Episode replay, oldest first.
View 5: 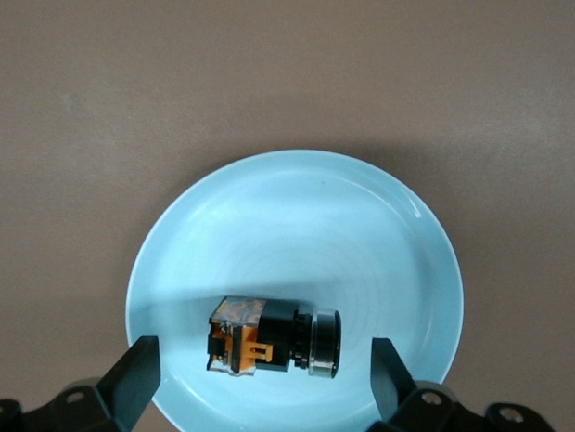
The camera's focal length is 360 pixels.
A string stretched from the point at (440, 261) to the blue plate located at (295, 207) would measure 3.5 inches.
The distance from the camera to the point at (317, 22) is 7.7 inches.
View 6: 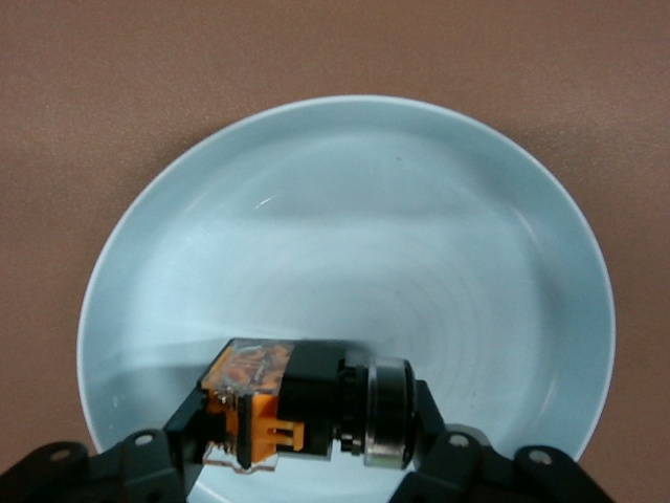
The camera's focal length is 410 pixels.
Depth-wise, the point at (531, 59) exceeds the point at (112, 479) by 1.6 inches.
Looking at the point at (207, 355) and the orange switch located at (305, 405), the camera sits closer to the orange switch located at (305, 405).
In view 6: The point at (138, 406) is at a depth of 5.9 inches.
